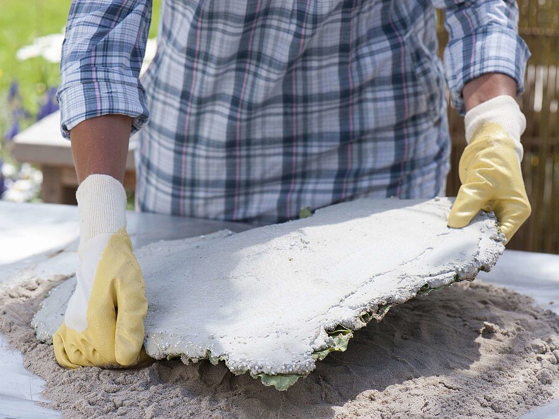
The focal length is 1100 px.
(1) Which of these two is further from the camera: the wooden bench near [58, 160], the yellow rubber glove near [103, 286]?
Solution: wooden bench
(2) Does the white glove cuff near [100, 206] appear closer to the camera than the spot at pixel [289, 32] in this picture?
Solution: Yep.
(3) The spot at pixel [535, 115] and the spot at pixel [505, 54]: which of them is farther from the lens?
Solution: spot at pixel [535, 115]
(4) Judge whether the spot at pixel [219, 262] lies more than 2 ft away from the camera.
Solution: Yep.
